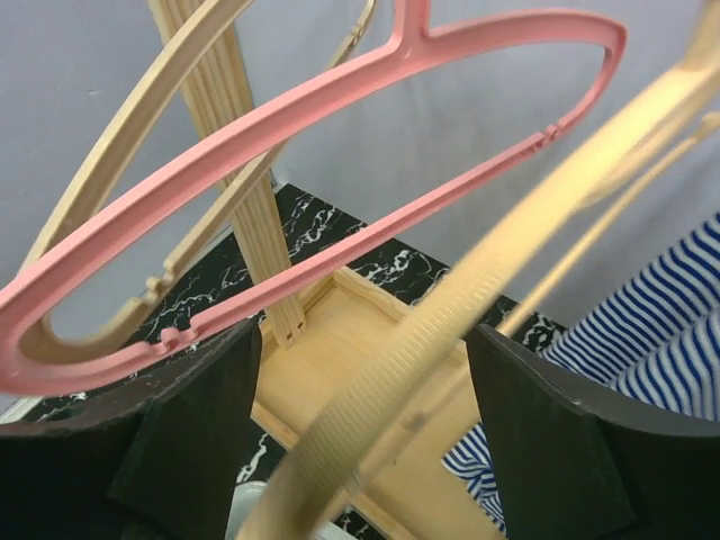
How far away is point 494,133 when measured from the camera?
48.5cm

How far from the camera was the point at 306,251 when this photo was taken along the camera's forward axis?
0.724 metres

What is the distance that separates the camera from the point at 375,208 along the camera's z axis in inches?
28.16

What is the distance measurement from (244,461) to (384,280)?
12.62 inches

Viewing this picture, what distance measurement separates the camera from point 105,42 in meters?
0.504

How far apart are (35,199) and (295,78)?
0.363 metres

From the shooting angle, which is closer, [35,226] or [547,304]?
[35,226]

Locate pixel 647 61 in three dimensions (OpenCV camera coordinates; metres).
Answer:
(0.229, -0.173, 0.352)

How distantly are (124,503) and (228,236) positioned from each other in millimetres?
710

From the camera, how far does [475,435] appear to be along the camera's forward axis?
501mm

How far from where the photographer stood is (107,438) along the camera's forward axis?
0.208 feet

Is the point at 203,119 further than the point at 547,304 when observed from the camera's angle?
No

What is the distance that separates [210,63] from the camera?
0.297m

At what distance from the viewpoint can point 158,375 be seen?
9.7cm

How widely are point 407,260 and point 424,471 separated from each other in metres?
0.319

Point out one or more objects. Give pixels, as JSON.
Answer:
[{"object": "wooden hanger", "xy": [495, 253]}]

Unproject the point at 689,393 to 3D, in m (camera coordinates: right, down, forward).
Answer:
(0.186, 0.068, 0.249)

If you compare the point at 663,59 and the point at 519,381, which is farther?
the point at 663,59
